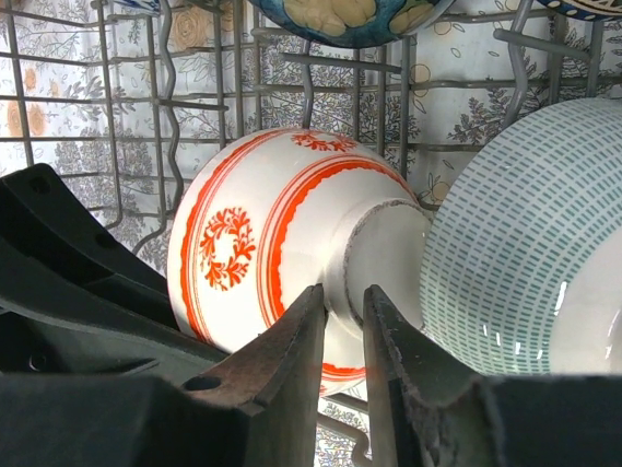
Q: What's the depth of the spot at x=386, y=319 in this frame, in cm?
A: 10.9
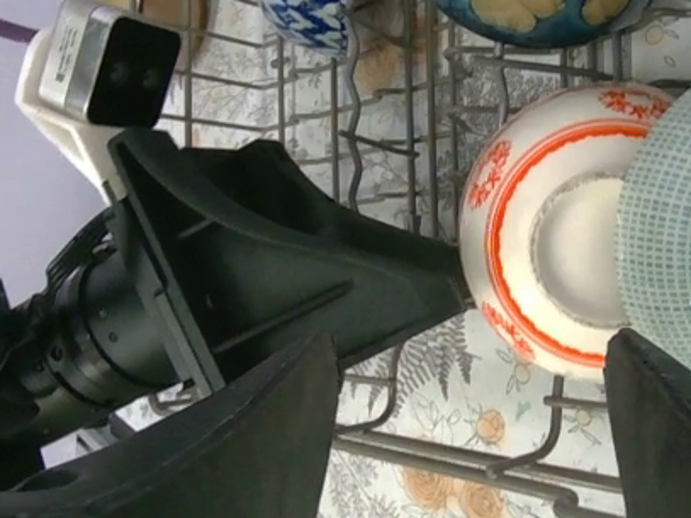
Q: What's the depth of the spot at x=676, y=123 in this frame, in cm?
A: 19.0
